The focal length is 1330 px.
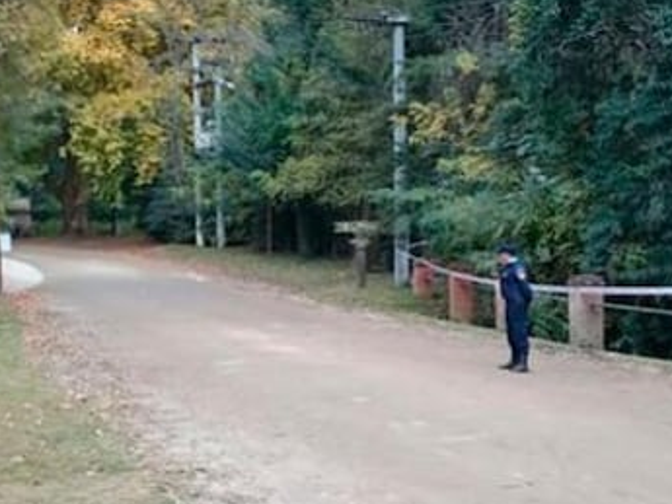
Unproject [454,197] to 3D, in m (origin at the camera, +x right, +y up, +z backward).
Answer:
(2.10, 0.96, -23.60)

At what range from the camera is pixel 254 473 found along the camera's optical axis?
8.60m

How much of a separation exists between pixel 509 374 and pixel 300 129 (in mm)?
21701

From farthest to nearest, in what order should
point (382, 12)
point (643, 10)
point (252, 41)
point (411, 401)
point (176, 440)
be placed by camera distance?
point (252, 41) > point (382, 12) > point (643, 10) > point (411, 401) > point (176, 440)

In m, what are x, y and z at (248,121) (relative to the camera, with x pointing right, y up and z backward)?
(-2.55, 3.78, -38.76)

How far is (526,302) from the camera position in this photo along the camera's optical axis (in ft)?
45.2

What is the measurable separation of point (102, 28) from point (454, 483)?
3949cm

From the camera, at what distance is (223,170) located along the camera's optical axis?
1608 inches

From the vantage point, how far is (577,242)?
2065 centimetres

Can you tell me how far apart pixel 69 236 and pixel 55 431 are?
47.5 metres

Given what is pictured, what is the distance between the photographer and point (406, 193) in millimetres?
25255

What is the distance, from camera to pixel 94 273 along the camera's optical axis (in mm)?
34660

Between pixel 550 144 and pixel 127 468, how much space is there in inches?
496

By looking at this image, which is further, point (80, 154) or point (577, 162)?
point (80, 154)

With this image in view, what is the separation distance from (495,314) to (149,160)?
30186 millimetres

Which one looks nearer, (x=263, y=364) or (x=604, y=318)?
(x=263, y=364)

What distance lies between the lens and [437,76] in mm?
26596

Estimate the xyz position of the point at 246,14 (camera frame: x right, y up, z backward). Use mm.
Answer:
(-3038, 8029, -45402)

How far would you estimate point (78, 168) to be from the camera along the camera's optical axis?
180 ft

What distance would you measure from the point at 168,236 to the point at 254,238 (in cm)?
679

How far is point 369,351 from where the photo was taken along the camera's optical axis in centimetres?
1573

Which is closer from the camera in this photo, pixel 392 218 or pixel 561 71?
pixel 561 71

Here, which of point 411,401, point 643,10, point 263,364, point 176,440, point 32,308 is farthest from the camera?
point 32,308
